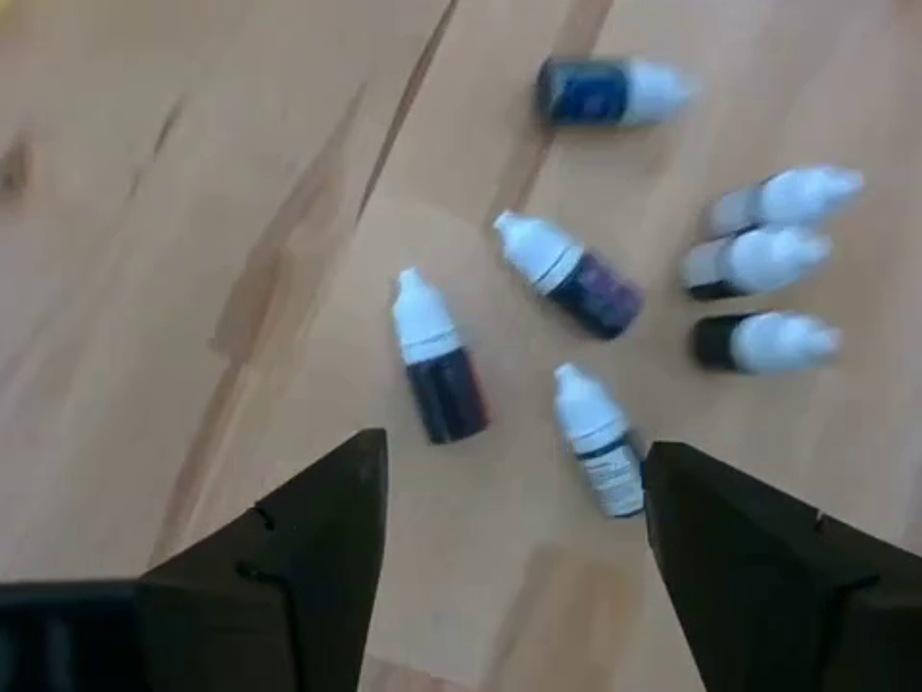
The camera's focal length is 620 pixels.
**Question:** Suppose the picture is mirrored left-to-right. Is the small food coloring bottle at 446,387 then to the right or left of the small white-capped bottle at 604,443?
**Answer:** right

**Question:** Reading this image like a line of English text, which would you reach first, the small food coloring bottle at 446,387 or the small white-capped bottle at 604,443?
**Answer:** the small food coloring bottle

